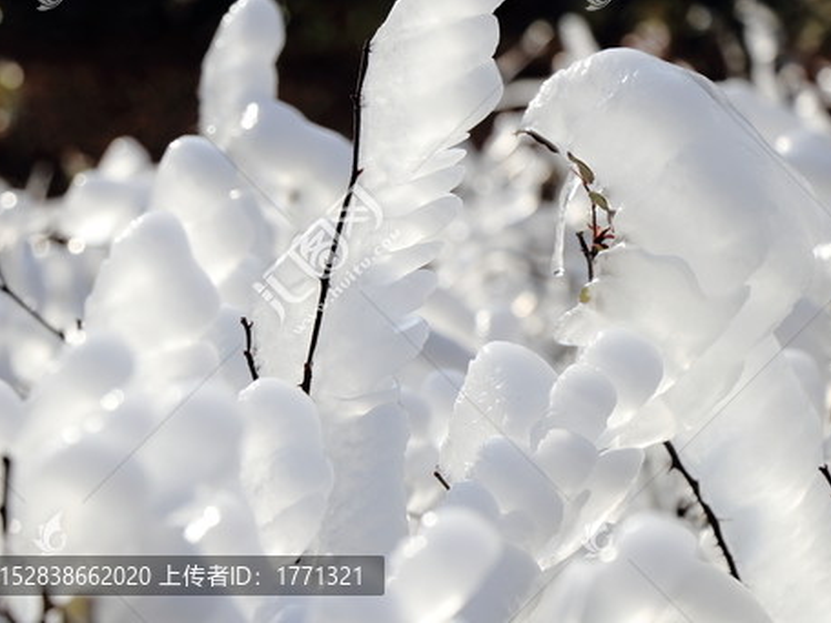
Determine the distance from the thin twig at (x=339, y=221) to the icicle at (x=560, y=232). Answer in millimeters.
approx. 81 millimeters

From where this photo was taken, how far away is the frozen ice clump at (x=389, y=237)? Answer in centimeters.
approx. 63 centimeters

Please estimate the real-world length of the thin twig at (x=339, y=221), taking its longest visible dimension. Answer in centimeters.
approx. 13 centimeters

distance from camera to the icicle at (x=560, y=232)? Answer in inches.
approx. 25 inches

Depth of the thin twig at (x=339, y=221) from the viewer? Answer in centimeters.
approx. 65 centimeters

